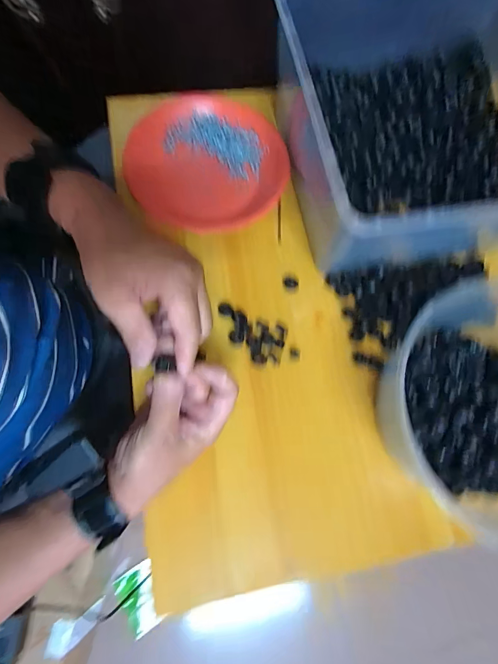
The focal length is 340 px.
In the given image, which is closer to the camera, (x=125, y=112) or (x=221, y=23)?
(x=125, y=112)

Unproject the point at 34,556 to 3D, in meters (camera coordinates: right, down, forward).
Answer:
(-0.181, 0.190, 0.290)

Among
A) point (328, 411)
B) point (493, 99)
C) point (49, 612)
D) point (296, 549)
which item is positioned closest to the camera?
point (296, 549)

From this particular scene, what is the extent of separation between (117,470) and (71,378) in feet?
0.38

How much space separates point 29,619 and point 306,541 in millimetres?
436

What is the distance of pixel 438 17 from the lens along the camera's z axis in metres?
0.39

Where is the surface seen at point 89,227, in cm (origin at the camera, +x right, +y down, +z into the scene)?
(-11.7, -7.7, 25.2)

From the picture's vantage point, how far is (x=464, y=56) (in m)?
0.42

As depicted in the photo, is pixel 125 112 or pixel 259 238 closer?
pixel 259 238

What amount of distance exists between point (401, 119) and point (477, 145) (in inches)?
3.80

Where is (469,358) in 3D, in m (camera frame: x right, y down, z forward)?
(0.241, 0.029, 0.375)

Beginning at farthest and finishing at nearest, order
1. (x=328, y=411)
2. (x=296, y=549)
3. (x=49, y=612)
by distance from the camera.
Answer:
(x=49, y=612) → (x=328, y=411) → (x=296, y=549)

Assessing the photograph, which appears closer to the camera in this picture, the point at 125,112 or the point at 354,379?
the point at 354,379

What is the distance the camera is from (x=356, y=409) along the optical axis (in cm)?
37.7

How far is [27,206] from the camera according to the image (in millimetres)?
267

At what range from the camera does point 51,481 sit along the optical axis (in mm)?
297

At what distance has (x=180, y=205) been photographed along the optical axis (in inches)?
16.50

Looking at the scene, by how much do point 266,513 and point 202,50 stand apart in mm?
677

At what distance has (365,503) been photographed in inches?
13.54

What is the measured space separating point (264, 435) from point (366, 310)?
0.18 metres

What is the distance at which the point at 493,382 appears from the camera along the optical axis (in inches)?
14.40

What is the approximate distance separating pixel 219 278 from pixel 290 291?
87mm

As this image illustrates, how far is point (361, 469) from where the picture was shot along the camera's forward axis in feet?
1.17
